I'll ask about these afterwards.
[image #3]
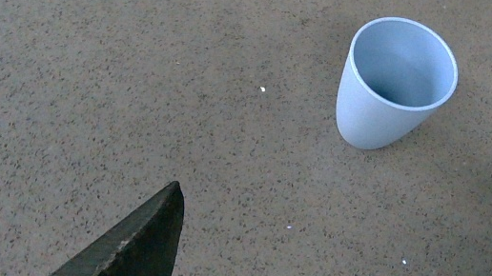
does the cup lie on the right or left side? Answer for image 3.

right

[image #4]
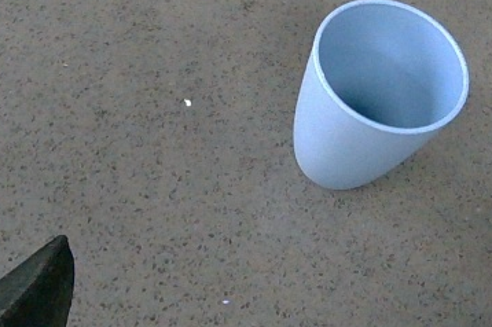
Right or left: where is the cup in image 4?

right

